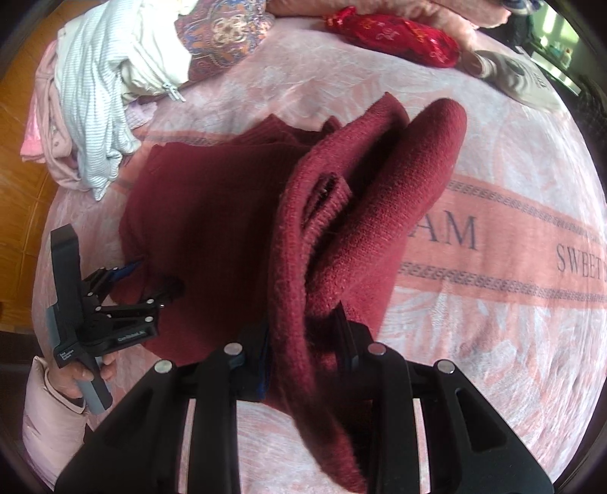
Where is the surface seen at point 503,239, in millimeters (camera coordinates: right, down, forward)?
(242, -13, 206)

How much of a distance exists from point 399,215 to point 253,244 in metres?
0.157

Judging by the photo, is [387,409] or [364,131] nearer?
[387,409]

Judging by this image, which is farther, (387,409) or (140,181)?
(140,181)

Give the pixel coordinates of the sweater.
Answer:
[296, 236]

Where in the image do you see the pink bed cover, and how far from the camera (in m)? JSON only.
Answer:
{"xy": [493, 236], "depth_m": 0.211}

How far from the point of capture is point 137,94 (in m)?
0.276

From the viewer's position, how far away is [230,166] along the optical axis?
0.262 meters

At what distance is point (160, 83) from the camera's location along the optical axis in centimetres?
25.2

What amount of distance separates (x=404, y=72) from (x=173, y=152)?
16.19 inches

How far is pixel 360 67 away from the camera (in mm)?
315

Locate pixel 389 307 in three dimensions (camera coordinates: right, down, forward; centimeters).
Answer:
(8.4, 5.7, 21.6)

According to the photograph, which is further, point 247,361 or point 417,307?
point 417,307

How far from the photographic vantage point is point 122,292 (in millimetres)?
248

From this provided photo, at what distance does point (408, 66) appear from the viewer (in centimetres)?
30.2

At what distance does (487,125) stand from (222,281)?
17.33 inches

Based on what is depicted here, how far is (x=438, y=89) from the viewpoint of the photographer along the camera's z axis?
0.907 ft

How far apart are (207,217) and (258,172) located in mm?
78

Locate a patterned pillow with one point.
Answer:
(224,34)

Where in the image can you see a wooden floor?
[19, 125]

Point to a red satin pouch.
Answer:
[394,34]

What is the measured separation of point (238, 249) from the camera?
0.231 meters
